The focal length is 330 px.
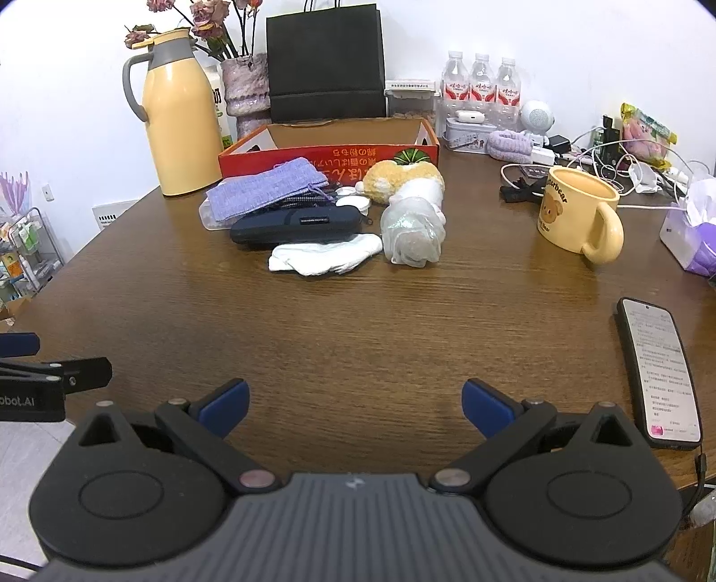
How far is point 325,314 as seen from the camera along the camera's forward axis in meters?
0.271

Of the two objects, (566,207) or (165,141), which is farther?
(165,141)

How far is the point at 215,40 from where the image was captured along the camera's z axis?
1.675 ft

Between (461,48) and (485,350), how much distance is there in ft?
2.305

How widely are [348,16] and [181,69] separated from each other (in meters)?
0.338

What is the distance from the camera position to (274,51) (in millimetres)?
550

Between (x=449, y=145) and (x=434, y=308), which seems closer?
(x=434, y=308)

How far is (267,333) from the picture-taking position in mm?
256

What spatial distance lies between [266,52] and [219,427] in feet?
2.703

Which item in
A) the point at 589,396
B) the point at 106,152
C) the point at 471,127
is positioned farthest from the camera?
the point at 106,152

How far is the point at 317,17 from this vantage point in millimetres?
493

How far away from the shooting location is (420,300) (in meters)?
0.279

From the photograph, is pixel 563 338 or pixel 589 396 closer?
pixel 589 396

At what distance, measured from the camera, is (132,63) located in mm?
338

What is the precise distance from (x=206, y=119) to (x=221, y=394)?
1.801ft

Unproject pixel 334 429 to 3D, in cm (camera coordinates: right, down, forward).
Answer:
(-1.4, 7.9, 19.3)

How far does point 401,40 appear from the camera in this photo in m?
0.581

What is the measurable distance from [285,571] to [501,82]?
82.2 centimetres

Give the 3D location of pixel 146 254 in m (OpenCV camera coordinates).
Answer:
(-0.274, -0.059, 0.368)

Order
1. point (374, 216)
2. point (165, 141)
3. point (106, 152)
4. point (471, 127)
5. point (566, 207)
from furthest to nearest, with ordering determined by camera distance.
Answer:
1. point (106, 152)
2. point (471, 127)
3. point (165, 141)
4. point (374, 216)
5. point (566, 207)

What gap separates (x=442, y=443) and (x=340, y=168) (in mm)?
381

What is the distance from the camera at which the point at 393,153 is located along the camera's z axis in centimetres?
41.7

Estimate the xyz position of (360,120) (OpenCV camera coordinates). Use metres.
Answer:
(0.005, -0.349, 0.582)
